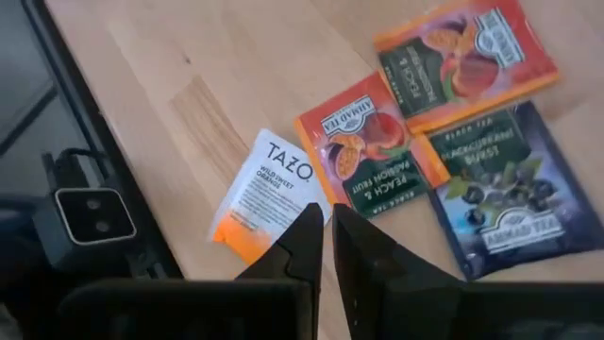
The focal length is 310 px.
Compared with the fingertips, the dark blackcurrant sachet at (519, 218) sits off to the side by 3.8 inches to the right.
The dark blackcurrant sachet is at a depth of 5.9 inches.
